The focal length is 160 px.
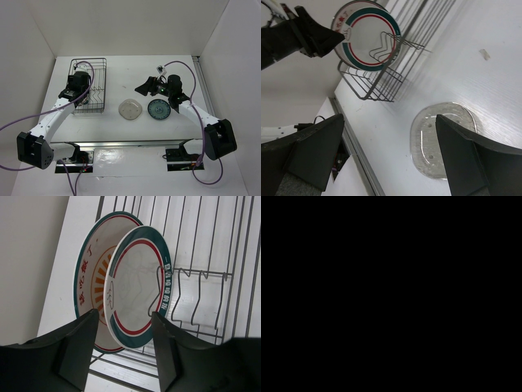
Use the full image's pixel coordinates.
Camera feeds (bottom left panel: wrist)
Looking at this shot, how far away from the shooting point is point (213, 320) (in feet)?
0.962

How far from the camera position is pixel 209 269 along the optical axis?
0.305 m

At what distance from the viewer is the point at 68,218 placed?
418 millimetres

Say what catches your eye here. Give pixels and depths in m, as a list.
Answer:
- banded plate (130,294): 0.232 m
- zigzag divider (199,296): 0.303 m
- sunburst plate (91,273): 0.190 m

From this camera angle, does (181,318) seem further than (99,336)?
Yes

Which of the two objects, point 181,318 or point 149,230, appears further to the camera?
point 181,318

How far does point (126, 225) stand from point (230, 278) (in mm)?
213

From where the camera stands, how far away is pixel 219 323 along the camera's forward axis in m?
0.290

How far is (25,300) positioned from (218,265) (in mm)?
434

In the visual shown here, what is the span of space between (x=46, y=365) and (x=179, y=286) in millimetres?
289

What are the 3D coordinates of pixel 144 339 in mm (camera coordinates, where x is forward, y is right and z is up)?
(254, 22, -70)

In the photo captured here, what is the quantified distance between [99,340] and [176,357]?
0.146 metres

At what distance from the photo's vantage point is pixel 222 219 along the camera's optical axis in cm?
30.8

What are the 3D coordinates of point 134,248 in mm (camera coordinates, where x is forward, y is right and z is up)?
(216, 5, 63)

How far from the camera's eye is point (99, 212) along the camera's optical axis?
0.391 metres

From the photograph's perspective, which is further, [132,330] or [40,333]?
[40,333]

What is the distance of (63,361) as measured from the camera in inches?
3.05

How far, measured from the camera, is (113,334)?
0.188 m
